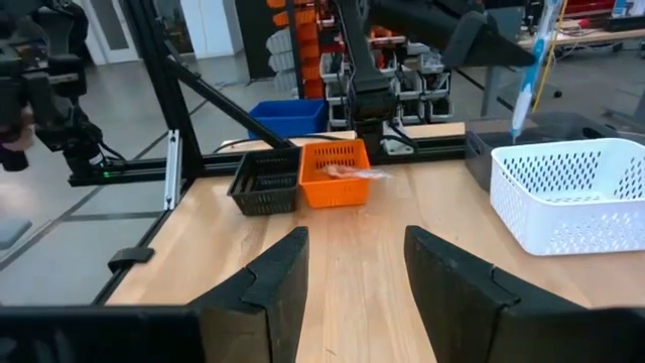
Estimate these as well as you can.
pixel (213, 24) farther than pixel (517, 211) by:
4.36 meters
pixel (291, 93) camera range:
2.71 meters
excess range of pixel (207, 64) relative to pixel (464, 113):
2.33 meters
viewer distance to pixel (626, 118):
2.46 meters
